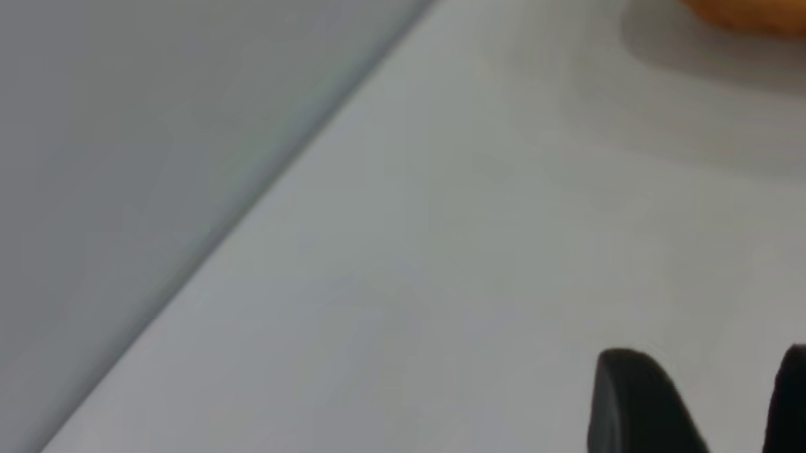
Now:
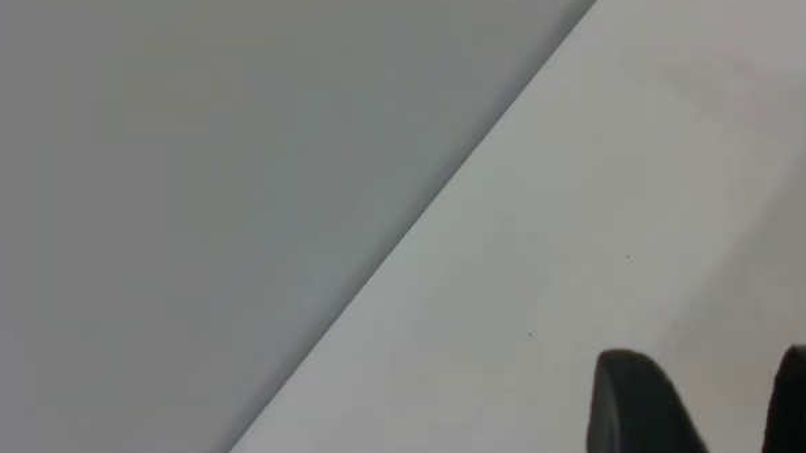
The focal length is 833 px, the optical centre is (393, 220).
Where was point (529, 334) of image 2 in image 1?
[373, 294]
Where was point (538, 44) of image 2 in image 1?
[391, 20]
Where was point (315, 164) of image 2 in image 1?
[166, 124]
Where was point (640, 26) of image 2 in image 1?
[484, 8]
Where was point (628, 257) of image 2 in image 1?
[464, 221]
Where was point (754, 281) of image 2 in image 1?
[572, 244]
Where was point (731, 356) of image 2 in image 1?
[550, 311]
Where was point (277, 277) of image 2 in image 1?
[125, 237]
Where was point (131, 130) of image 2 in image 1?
out of view
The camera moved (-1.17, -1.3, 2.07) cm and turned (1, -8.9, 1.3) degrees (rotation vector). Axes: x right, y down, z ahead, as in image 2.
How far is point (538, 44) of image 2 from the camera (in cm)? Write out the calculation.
In image 1: (391, 20)
Lens distortion: small
Corrected for the turn = (391, 20) rotated by (-1, 8.9, -1.3) degrees = (517, 32)
Parallax in x = 517 - 538 = -21 px
Pixels from centre = 517 - 393 = 124 px
Depth = (focal length × move right - pixels from centre × move ahead) / parallax = (833 × (-1.17) - 124 × 2.07) / (-21) = (-974.61 - 256.68) / (-21) = -1231.29 / (-21) = 58.6 cm
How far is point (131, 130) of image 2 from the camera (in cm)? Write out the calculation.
In image 1: out of view, so can't triangulate
Depth ≈ 44.0 cm
